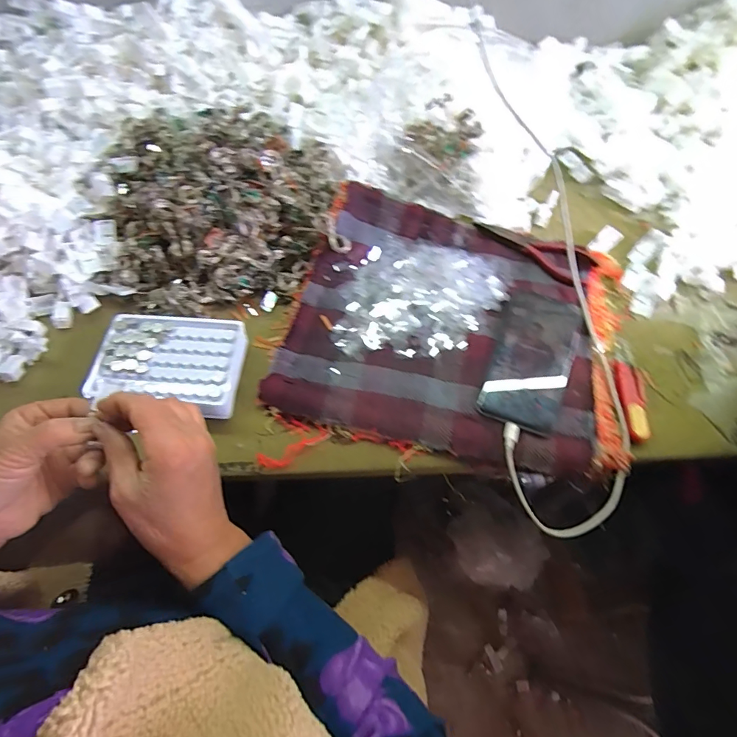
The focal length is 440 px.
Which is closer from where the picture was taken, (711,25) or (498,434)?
(498,434)

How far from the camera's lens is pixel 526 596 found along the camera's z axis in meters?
1.001

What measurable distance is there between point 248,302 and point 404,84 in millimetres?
362

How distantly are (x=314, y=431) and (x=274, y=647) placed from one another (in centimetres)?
18.4

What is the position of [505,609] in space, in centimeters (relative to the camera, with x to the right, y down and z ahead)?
(31.4, 54.9, 100.4)

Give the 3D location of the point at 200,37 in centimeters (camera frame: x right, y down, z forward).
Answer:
(-23.5, -46.4, 61.7)

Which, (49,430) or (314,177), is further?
(314,177)

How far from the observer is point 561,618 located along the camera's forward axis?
0.974 meters

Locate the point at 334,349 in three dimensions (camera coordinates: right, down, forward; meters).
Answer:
(-0.034, -0.019, 0.449)

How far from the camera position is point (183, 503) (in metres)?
0.293

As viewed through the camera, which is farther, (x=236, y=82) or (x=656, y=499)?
(x=656, y=499)

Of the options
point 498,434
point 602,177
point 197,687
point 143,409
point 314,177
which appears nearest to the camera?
point 197,687

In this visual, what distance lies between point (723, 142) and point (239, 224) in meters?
0.674

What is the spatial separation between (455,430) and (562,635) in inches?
32.95

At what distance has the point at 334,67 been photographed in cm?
61.5

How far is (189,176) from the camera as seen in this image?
0.479 m

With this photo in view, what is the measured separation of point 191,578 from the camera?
30.1 centimetres

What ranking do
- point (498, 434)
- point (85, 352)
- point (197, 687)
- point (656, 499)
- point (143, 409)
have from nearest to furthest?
point (197, 687) → point (143, 409) → point (498, 434) → point (85, 352) → point (656, 499)

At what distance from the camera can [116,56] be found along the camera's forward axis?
0.611 m

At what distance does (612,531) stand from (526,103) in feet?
2.665

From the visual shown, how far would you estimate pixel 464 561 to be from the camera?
2.662ft

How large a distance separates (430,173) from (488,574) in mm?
672

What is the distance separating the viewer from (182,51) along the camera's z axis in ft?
1.966
